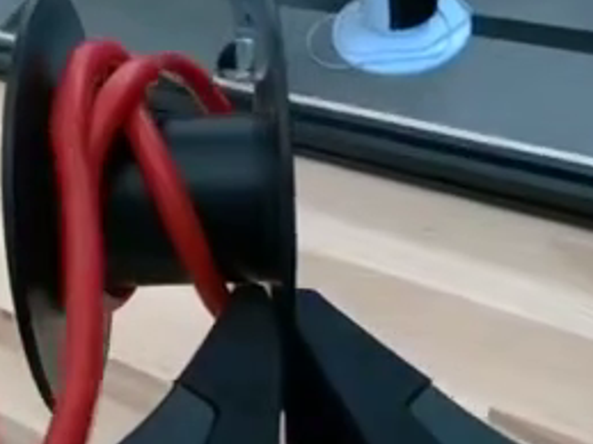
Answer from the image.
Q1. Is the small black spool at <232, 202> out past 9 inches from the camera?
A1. No

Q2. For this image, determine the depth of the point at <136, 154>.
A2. 4.2 inches

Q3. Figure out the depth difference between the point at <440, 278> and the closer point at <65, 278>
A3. 9.2 inches

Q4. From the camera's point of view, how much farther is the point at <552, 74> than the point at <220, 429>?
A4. 58.7 inches

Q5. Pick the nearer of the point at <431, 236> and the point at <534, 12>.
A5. The point at <431, 236>

